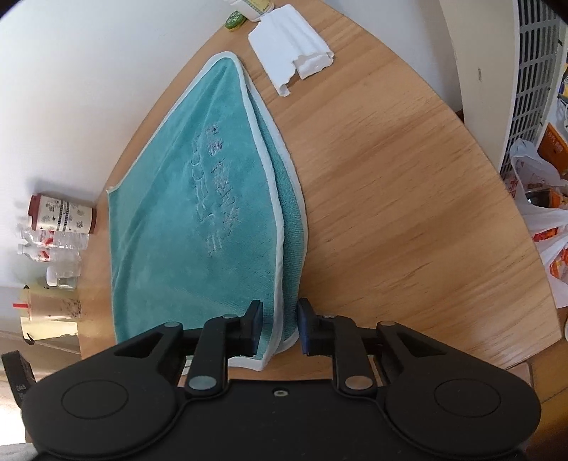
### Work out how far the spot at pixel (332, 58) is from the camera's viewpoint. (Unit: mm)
169

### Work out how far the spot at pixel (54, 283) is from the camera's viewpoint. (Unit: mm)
576

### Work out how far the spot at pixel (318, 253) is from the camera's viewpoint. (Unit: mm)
172

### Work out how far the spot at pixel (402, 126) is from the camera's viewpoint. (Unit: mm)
140

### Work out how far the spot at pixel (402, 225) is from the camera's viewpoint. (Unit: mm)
141

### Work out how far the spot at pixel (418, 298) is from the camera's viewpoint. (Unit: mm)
133

